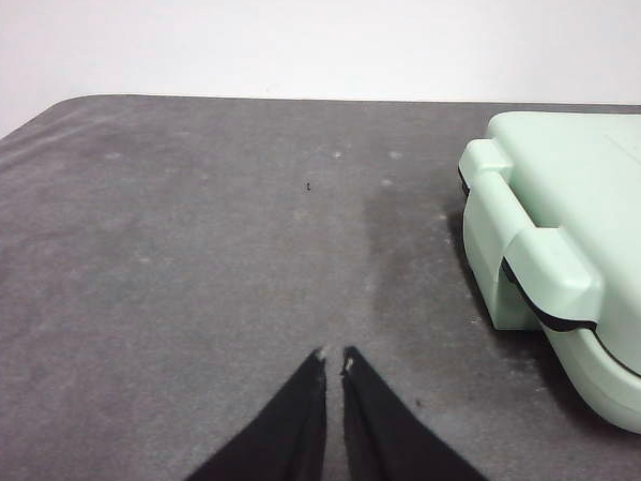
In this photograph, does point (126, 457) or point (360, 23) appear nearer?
point (126, 457)

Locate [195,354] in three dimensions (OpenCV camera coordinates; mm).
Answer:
(-72, 66, 283)

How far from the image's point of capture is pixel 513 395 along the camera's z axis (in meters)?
0.256

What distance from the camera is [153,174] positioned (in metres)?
0.485

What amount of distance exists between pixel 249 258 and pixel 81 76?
486mm

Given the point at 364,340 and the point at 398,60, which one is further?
the point at 398,60

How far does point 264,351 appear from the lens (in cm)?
28.4

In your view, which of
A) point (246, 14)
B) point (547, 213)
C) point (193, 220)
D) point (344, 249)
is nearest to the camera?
point (547, 213)

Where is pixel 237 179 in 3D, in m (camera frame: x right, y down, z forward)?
(-0.081, -0.059, 0.477)

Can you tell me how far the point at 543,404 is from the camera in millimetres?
252

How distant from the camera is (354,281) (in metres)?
0.341

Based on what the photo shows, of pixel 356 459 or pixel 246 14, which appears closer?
pixel 356 459

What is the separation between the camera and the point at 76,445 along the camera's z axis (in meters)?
0.234

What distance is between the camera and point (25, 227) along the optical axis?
399mm

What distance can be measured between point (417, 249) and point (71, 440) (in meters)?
0.256

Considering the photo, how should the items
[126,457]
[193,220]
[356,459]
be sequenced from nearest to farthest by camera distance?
[356,459] → [126,457] → [193,220]

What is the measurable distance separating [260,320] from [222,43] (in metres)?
0.484

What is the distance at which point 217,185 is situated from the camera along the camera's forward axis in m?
0.465

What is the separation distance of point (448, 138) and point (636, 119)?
0.227 meters

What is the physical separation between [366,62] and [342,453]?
565mm

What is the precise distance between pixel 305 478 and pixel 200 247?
30.3cm

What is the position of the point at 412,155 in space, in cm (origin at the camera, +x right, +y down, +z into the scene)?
(10.1, -9.3, 53.0)

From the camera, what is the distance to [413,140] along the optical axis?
0.567 m
